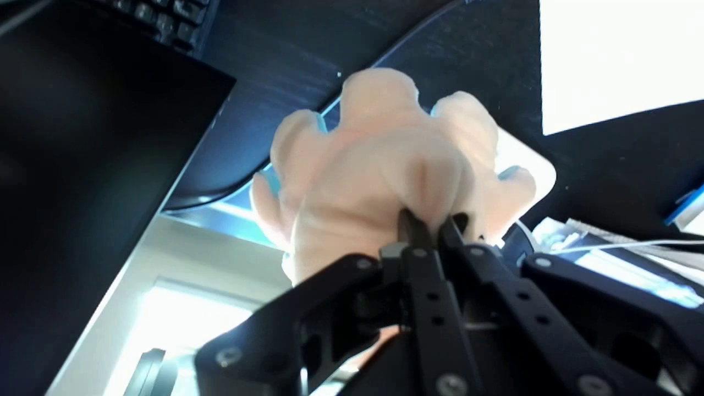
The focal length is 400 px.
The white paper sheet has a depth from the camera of 43.7 cm.
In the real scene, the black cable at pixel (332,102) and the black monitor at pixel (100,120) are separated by 25.1 cm, point to point.
